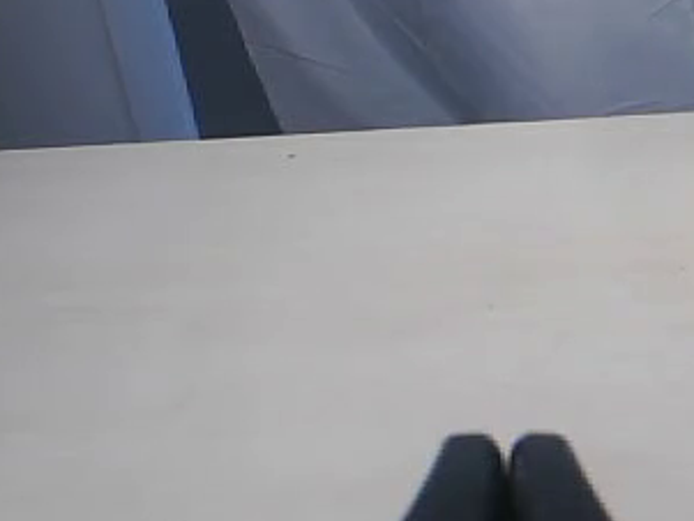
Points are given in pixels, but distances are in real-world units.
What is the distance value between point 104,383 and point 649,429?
23.4cm

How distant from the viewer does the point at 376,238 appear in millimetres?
588

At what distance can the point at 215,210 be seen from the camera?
646 mm

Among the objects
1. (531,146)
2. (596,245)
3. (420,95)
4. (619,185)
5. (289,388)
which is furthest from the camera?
(420,95)

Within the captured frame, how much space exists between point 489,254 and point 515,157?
112 mm

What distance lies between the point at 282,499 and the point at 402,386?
7.5 centimetres

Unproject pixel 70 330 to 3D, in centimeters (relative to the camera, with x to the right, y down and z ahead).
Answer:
(-12.7, 3.2, 55.5)

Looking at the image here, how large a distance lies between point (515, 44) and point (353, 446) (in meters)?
0.49

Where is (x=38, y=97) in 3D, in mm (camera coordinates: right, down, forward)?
(-296, -159, 1149)

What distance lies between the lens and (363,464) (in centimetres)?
43.5

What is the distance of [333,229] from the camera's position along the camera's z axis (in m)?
0.61

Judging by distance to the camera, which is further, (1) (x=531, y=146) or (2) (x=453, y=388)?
(1) (x=531, y=146)

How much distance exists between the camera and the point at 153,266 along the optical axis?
60.0cm

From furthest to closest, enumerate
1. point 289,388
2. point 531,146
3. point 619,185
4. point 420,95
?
point 420,95
point 531,146
point 619,185
point 289,388

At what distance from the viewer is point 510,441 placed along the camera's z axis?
43.0 cm

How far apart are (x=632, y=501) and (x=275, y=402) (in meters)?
0.16

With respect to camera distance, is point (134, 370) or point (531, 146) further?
point (531, 146)

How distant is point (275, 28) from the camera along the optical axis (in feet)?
3.21

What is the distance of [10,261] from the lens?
62.9cm

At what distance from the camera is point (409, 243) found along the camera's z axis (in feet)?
1.91

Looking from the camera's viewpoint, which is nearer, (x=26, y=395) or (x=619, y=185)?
(x=26, y=395)

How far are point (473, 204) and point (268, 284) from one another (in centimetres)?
12.2

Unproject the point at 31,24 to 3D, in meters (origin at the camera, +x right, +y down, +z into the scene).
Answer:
(-0.291, -0.221, 1.105)
